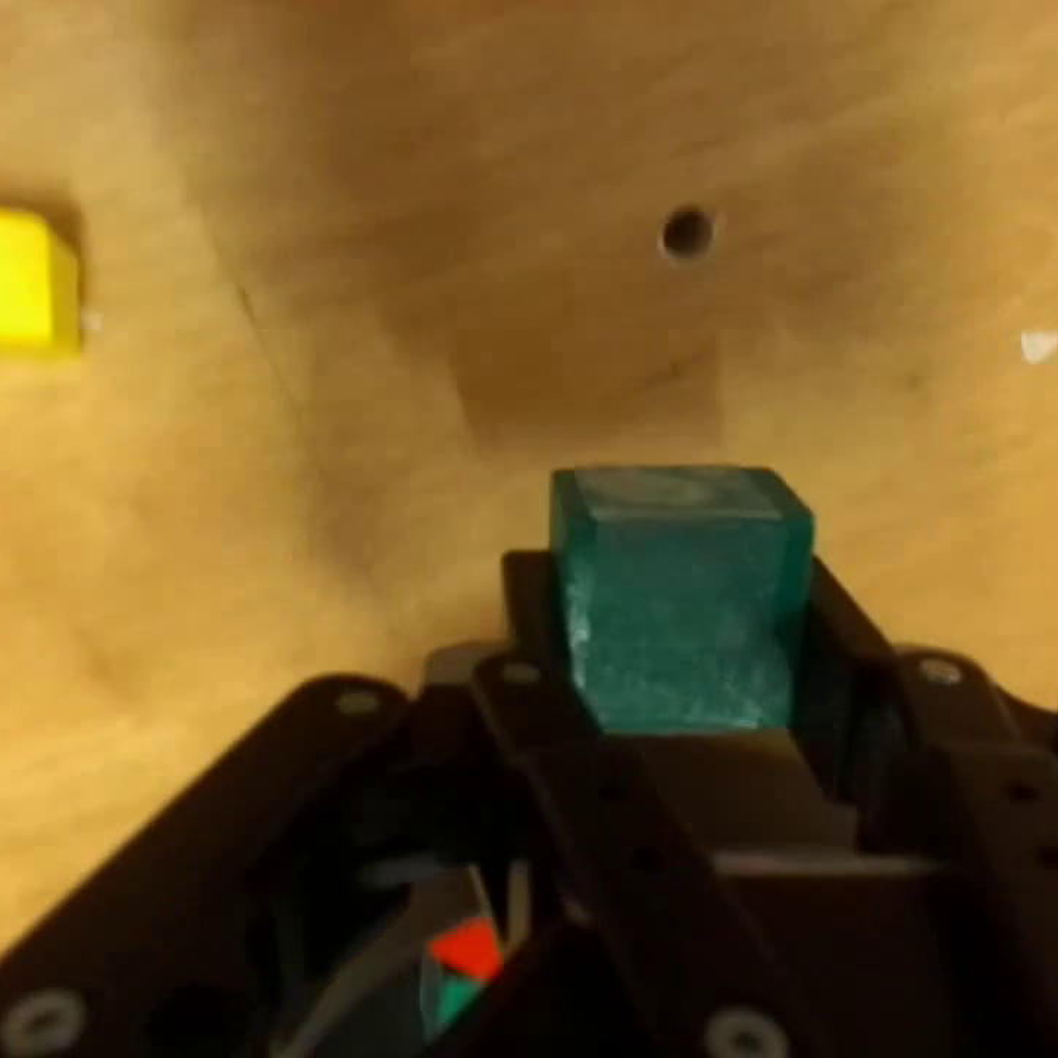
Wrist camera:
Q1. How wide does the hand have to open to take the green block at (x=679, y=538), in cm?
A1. 3.4 cm

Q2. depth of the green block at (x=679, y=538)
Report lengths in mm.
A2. 145 mm

